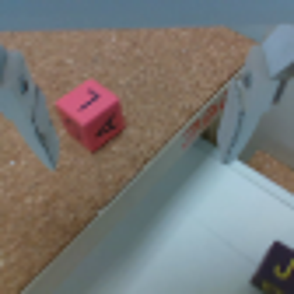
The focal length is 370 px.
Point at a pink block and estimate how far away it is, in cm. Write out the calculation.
Location: (92, 113)
Endpoints: (75, 89), (108, 138)
Size in the image = √((108 − 75)² + (138 − 89)²) = 59 px
Actual size ≈ 4.4 cm
Distance from the camera = focal length × actual size ÷ size in the image = 370 × 4.4 ÷ 59 = 27.6 cm
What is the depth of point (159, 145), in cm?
29.2
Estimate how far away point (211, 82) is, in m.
0.325
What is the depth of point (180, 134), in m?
0.302
